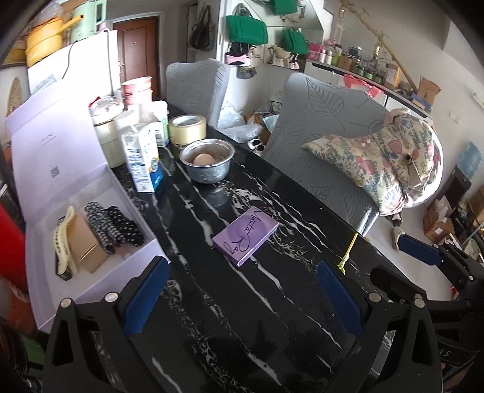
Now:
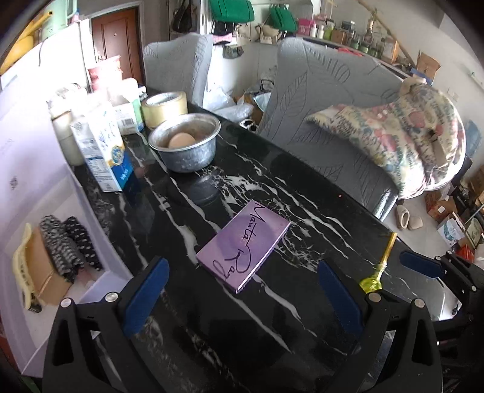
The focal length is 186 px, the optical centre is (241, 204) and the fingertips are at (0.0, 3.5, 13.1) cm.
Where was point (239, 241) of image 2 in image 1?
[242, 231]
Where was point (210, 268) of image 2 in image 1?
[221, 247]
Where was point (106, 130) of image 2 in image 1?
[148, 144]
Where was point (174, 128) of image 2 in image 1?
[198, 148]
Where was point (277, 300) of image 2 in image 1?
[266, 274]
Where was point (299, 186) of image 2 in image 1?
[289, 200]
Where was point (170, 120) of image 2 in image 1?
[195, 142]
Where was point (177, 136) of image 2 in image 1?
[200, 155]
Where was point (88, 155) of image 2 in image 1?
[133, 161]
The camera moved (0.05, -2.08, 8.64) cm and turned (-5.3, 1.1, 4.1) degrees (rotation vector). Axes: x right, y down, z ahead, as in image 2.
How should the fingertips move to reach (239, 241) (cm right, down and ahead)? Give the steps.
Match in image 1: (242, 231)
Lens distortion: small
Corrected for the turn = (242, 231) rotated by (5.3, -1.1, -4.1) degrees = (240, 214)
Parallax in y = 214 - 241 = -27 px
Pixels from centre = 214 - 204 = 10 px
Depth = (focal length * move down - pixels from centre * move ahead) / parallax = (186 * (-2.08) - 10 * 8.64) / (-27) = (-386.88 - 86.4) / (-27) = -473.28 / (-27) = 17.5 cm
Right of the camera = (x - centre x) * depth / focal length = (239 - 241) * 17.5 / 186 = -0.2 cm
Down from the camera = (y - centre y) * depth / focal length = (241 - 204) * 17.5 / 186 = 3.5 cm
From the fingertips = (right, down, depth) - fingertips = (-0.2, 3.5, 17.5) - (0.0, 3.5, 13.1) = (-0.2, 0.0, 4.4) cm
Would closing now pinch that exact spot? no
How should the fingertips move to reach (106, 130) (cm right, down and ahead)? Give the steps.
Match in image 1: (148, 144)
Lens distortion: too large to triangulate
Depth: about 17.2 cm
Right of the camera: about -16.7 cm
Down from the camera: about -9.2 cm
From the fingertips = (right, down, depth) - fingertips = (-16.7, -9.2, 17.2) - (0.0, 3.5, 13.1) = (-16.7, -12.7, 4.1) cm
Would closing now pinch that exact spot? no
